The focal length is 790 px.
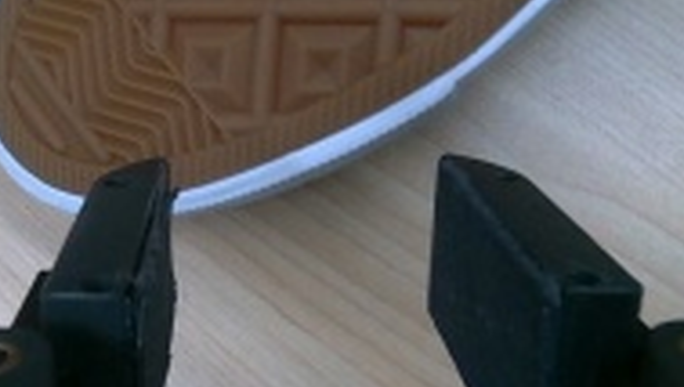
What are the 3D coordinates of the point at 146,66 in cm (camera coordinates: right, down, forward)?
(-4.2, -2.7, 16.2)

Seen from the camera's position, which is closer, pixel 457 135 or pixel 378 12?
pixel 378 12

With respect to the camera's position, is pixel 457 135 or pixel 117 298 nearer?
pixel 117 298

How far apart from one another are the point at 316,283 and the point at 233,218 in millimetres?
27

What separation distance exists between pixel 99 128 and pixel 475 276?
10.2 centimetres

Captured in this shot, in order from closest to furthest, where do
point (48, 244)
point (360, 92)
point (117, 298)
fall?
point (117, 298) < point (360, 92) < point (48, 244)

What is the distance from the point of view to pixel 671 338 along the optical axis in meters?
0.075

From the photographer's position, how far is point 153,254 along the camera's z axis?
0.085 m

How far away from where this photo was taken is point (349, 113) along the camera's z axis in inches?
6.11

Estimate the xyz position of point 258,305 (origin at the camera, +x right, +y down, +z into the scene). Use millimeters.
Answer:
(-22, 28, 199)

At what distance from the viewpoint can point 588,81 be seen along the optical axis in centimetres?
21.2

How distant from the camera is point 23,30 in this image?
16.8cm

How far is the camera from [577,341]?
77 mm

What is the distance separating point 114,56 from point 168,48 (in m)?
0.013

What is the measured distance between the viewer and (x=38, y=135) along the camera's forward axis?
0.557 feet

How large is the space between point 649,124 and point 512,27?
7.6cm

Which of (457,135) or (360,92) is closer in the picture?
(360,92)

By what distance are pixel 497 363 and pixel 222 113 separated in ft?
0.294

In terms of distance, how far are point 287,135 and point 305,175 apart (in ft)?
0.033

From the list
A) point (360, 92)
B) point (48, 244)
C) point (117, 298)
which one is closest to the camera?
point (117, 298)

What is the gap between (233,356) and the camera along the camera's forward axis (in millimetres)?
197

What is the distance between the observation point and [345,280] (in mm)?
201

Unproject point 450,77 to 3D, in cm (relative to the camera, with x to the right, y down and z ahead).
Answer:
(2.0, -2.2, 15.3)
